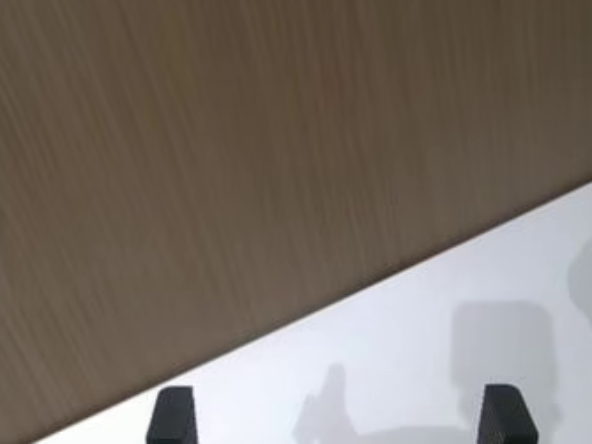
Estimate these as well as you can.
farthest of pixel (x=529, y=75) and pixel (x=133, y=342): pixel (x=529, y=75)
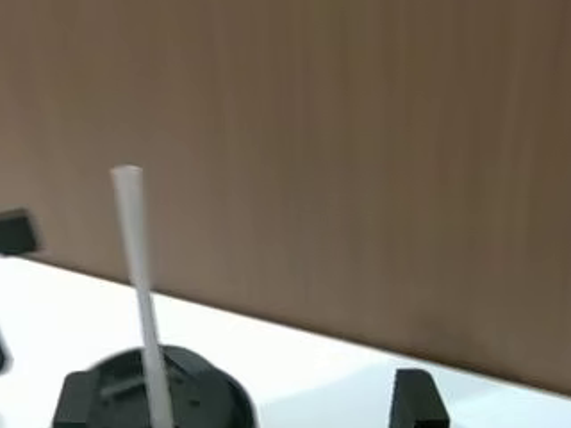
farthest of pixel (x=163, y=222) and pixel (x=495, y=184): pixel (x=163, y=222)
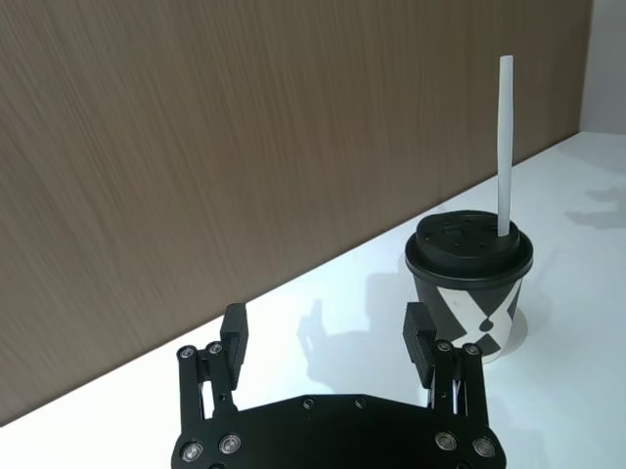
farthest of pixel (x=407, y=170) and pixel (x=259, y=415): pixel (x=407, y=170)
